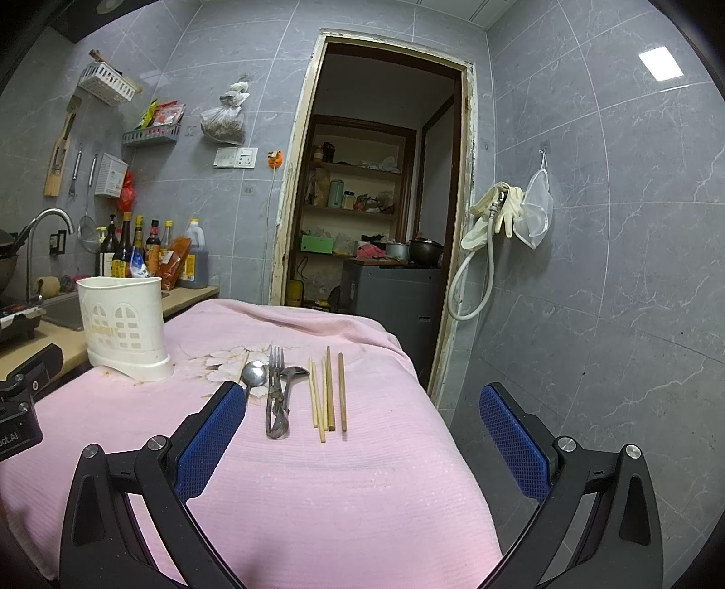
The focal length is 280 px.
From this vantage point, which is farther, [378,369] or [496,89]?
[496,89]

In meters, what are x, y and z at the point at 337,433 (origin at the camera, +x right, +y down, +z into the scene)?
(-0.022, 0.133, 0.261)

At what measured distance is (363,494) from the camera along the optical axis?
0.180 meters

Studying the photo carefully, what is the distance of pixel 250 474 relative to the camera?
0.182 meters

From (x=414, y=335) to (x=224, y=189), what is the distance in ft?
3.940

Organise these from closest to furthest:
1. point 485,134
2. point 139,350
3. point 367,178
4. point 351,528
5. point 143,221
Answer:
point 351,528, point 139,350, point 143,221, point 485,134, point 367,178

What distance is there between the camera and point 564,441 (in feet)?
0.201

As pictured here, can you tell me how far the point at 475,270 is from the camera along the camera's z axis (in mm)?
1080

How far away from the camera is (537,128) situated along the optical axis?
70.2 centimetres

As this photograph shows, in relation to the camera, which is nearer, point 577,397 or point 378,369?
point 378,369

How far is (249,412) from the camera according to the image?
27.1 cm

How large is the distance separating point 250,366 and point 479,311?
0.903 metres

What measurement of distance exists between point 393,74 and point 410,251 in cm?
130.3

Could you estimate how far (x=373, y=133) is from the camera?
6.934 ft

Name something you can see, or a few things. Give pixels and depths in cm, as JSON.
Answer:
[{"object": "pink cloth", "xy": [316, 489], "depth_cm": 18.1}, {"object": "fork", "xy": [275, 362], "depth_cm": 41.4}, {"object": "white holder", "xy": [124, 326], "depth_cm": 25.7}]

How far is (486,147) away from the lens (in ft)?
3.254

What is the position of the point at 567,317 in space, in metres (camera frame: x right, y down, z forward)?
(0.583, 0.043, 0.625)

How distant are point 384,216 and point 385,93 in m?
1.069
